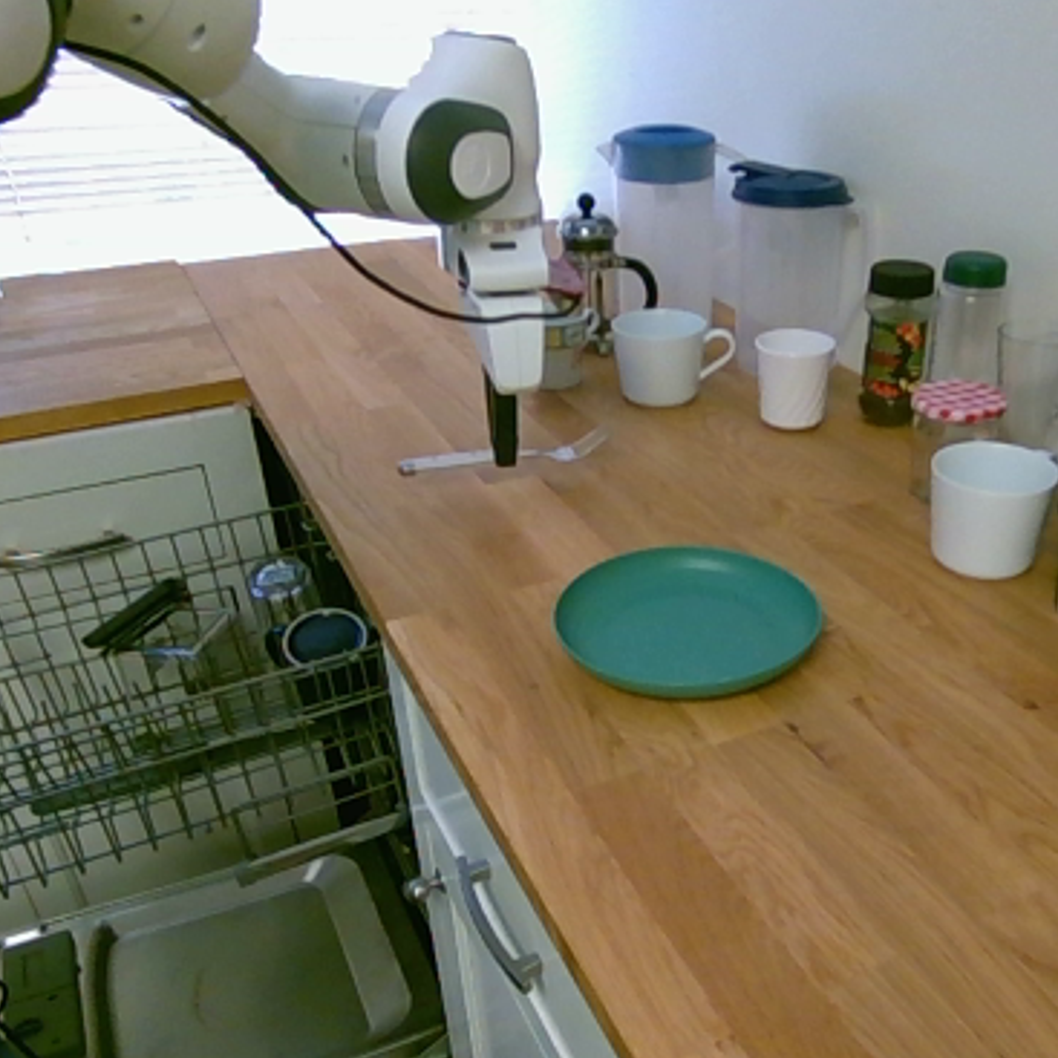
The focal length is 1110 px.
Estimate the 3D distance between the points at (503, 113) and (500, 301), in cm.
13.4
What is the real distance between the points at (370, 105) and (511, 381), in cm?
21.8
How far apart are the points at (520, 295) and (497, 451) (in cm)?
17.3
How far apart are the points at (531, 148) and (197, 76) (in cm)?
30.8
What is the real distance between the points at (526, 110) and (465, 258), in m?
0.120
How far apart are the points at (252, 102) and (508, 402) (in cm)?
30.5
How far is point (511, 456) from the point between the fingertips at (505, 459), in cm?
1.2
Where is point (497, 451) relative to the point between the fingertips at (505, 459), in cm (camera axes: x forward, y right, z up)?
-1.8, -0.5, 0.5
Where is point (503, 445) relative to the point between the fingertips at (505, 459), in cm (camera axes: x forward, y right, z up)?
-2.1, 0.1, 1.0
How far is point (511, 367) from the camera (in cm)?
88.4
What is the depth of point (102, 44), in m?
0.568
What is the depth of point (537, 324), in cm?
87.7
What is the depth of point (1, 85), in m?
0.454
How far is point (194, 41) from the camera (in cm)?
58.7
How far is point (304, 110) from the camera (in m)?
0.800
